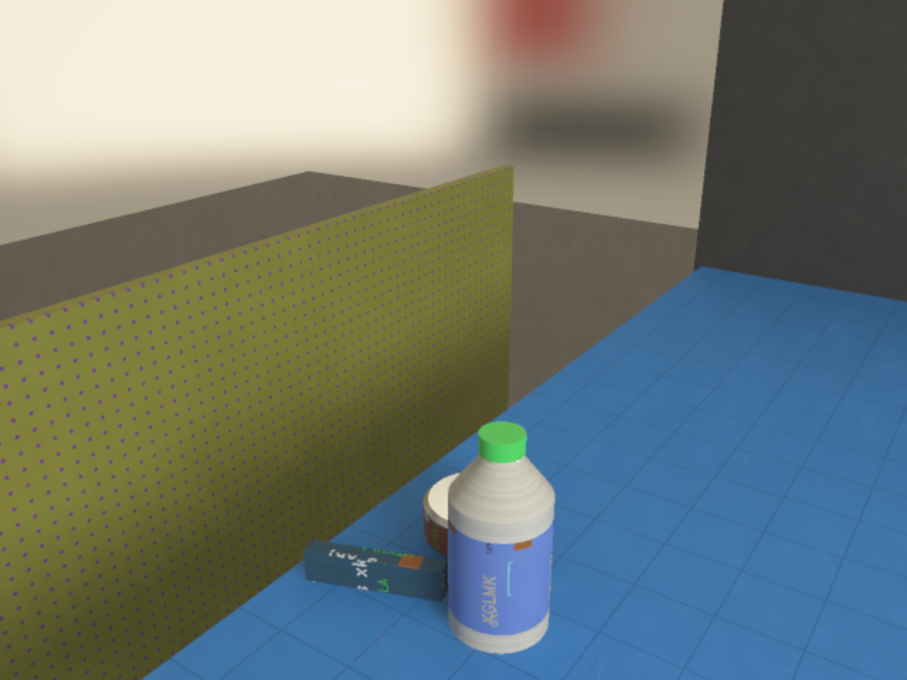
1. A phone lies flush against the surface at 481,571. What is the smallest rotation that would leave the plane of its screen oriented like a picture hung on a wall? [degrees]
0°
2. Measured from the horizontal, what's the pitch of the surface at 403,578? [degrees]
90°
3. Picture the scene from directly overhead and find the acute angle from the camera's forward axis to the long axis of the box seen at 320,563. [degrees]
76°
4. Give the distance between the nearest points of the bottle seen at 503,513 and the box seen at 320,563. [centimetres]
0.7 cm
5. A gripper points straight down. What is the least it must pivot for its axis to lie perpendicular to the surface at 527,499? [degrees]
53°
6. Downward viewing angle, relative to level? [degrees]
23°
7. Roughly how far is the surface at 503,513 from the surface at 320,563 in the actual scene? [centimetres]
16.9 cm
